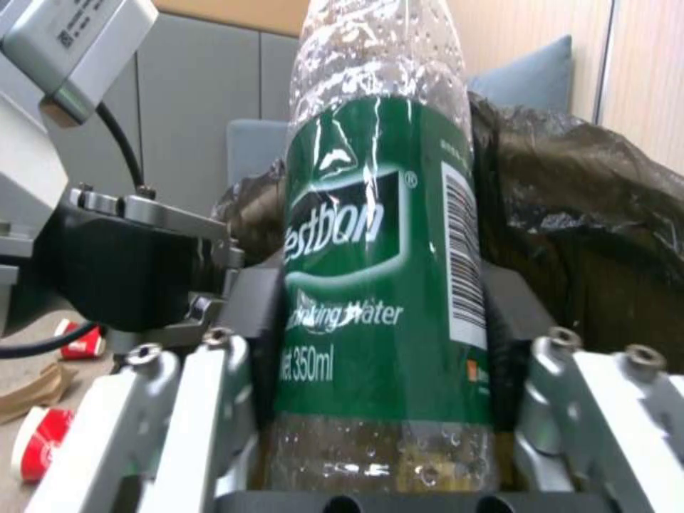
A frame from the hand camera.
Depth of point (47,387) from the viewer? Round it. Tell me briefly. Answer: Estimated at 80 cm.
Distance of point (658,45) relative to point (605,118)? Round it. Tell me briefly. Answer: roughly 14 cm
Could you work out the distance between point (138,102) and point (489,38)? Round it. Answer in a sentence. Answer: I'd say 151 cm.
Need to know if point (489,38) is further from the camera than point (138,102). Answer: no
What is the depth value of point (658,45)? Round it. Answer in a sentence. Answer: I'd say 75 cm.
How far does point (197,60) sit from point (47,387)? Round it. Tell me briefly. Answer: Around 127 cm, point to point.
